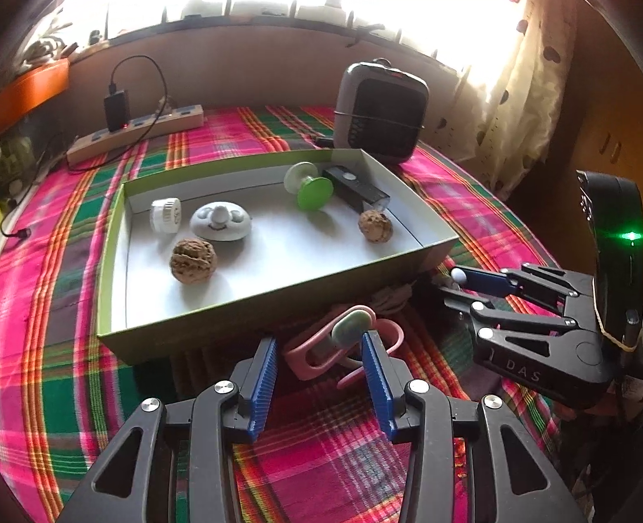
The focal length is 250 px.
Q: Which is the more faraway one, the pink plastic clip holder @ x=318, y=360 or point x=258, y=370? Reply in plain English.
A: The pink plastic clip holder @ x=318, y=360.
Q: Which is the more faraway one, point x=471, y=167 or point x=235, y=396? Reply in plain English.
A: Point x=471, y=167.
Q: Which is the more faraway one, point x=407, y=397 or point x=336, y=280? Reply in plain English.
A: Point x=336, y=280.
Q: Which is the more faraway one, point x=230, y=411 or point x=461, y=358? Reply in plain English.
A: Point x=461, y=358.
Q: How far is it from point x=407, y=397 over to the pink plastic clip holder @ x=318, y=360? Reply in plain English.
A: They're about 5.4 cm apart.
